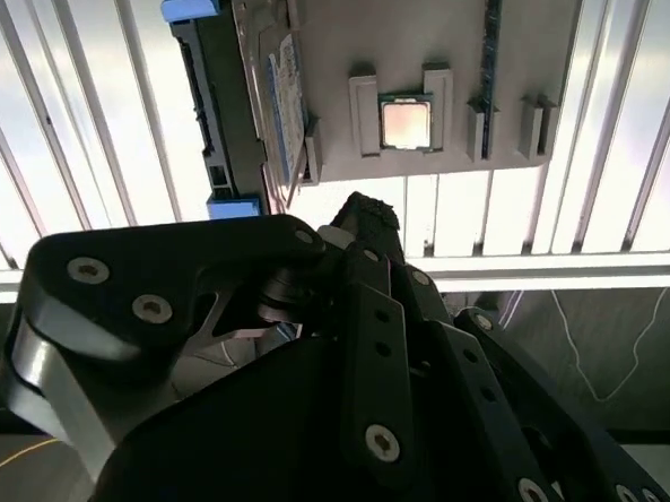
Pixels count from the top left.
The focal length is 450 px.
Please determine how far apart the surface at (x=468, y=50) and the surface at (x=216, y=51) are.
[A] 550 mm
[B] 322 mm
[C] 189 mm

C

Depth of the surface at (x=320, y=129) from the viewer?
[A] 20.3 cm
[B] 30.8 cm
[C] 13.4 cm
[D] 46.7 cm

B

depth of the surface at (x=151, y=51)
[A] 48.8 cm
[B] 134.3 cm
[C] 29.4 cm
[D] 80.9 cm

C

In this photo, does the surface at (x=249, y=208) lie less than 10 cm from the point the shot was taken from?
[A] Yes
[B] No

B

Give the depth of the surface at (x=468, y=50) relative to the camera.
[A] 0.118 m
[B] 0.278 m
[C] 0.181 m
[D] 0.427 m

B

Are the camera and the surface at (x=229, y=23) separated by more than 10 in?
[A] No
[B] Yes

A

